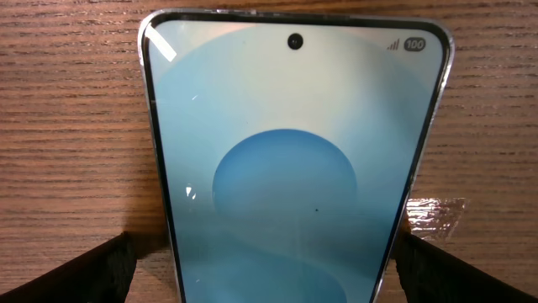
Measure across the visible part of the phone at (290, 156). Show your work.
Real span ≈ 7.2 cm
Edges: (156, 156), (419, 156)
Apparent span = 419 - 156 = 263 px
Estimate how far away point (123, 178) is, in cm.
8.5
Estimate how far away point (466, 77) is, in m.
0.072
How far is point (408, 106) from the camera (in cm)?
6.8
